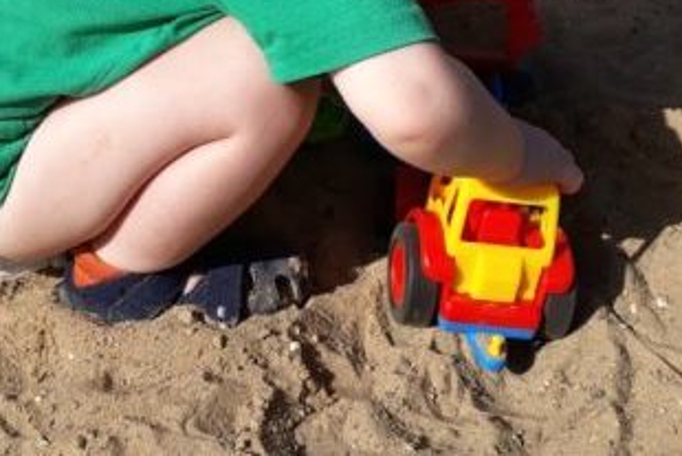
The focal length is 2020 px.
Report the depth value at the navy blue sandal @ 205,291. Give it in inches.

47.5 inches.

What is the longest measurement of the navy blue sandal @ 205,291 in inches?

5.8 inches.

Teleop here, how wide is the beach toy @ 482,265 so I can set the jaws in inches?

4.5 inches.

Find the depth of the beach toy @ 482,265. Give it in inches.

45.4 inches.

